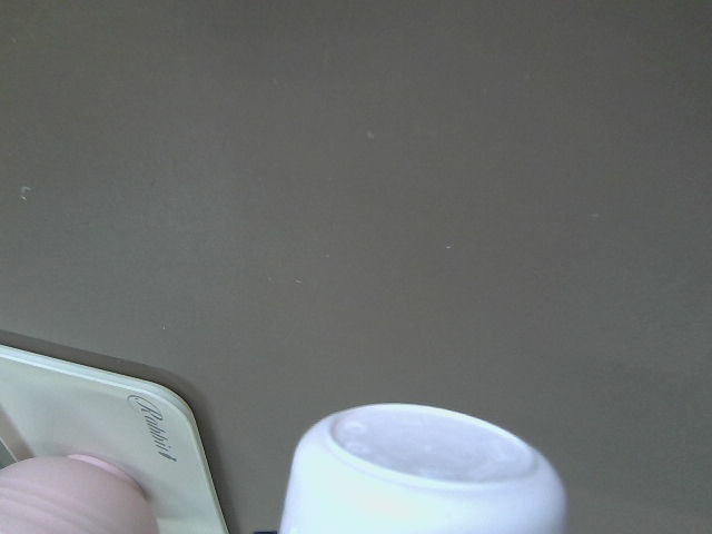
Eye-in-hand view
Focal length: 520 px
(1) For the log: distance between the surface at (427, 134) and the surface at (26, 48)? Roughly is fine. Tell me briefly.
Solution: They're about 175 mm apart.
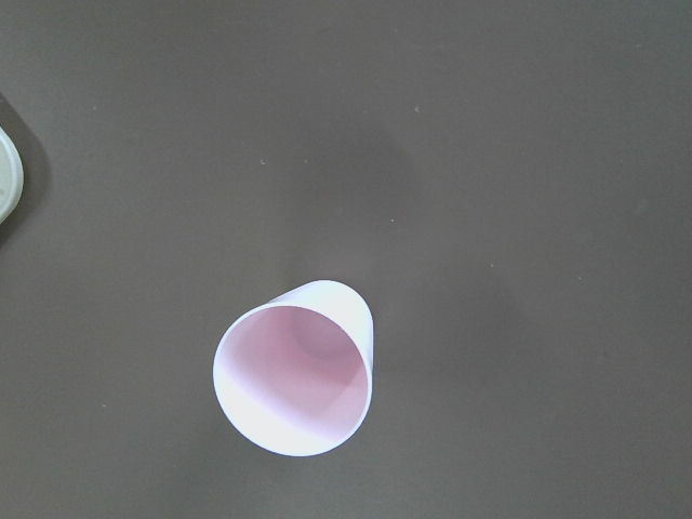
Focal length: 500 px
(2) For the log: distance between the surface at (573, 51) and the surface at (558, 67)? Roughly is fine. Tell me briefly.
Solution: They're about 10 mm apart.
